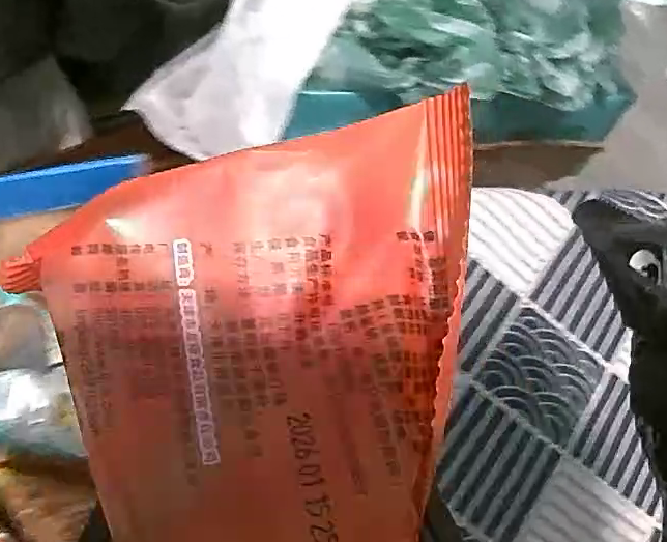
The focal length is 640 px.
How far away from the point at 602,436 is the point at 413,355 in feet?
0.99

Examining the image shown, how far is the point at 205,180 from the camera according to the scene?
0.10m

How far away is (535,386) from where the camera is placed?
0.36m

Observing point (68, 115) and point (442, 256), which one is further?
point (68, 115)

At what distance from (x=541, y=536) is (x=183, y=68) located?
0.43 m

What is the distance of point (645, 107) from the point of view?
118.3 cm

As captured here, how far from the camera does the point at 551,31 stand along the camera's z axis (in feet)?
1.53

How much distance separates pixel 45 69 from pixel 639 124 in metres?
1.06

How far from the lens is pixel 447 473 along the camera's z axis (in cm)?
32.0

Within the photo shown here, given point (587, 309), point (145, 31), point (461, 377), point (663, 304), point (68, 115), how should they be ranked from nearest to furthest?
point (663, 304)
point (461, 377)
point (587, 309)
point (145, 31)
point (68, 115)

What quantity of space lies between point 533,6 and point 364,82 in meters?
0.16

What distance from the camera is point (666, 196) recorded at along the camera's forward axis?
1.463 ft

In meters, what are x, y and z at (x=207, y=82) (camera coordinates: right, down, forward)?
(-0.095, -0.147, 0.471)

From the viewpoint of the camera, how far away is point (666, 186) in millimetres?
1055

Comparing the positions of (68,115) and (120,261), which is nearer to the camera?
(120,261)

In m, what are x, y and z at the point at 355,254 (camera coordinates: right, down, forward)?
(0.004, -0.003, 0.108)

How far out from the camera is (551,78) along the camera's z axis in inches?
18.65

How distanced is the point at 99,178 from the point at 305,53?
0.25 m

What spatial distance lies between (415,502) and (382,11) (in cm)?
44.4

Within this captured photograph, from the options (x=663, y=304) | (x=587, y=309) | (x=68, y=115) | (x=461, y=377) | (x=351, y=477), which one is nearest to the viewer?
(x=351, y=477)

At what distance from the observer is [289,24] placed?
467 mm

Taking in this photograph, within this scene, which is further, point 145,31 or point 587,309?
point 145,31

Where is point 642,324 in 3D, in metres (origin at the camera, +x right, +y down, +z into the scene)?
(0.074, 0.011, 0.138)
